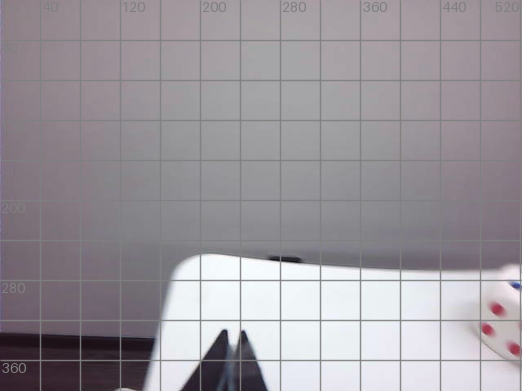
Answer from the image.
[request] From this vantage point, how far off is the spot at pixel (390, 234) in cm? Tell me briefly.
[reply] That's 94.5 centimeters.
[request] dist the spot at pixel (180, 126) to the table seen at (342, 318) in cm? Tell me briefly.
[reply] It's about 51.5 centimeters.
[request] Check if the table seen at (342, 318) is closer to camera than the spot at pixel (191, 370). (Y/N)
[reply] N
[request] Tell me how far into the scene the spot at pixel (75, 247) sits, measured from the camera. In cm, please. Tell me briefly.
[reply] That's 93.8 centimeters.
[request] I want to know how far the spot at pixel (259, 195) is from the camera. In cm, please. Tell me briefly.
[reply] Approximately 87.1 centimeters.
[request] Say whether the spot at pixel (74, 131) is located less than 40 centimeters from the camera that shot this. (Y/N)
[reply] N
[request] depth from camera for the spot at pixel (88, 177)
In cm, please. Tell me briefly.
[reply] Somewhere near 83.3 centimeters.
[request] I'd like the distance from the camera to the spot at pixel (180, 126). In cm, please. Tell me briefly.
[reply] 77.6 centimeters, roughly.
